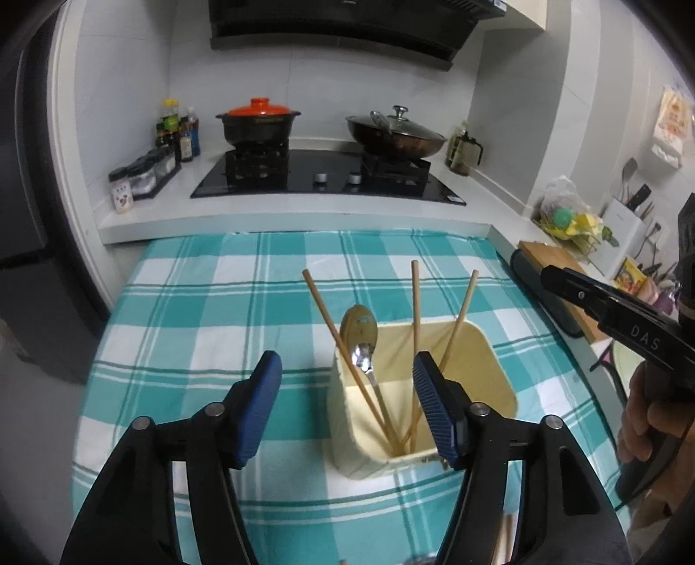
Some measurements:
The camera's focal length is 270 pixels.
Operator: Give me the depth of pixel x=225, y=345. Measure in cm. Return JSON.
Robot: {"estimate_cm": 34.9}
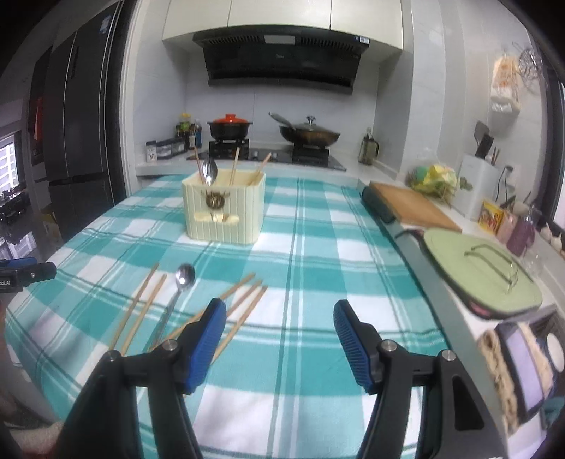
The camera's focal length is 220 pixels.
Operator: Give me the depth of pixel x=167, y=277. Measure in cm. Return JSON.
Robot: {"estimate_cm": 33.7}
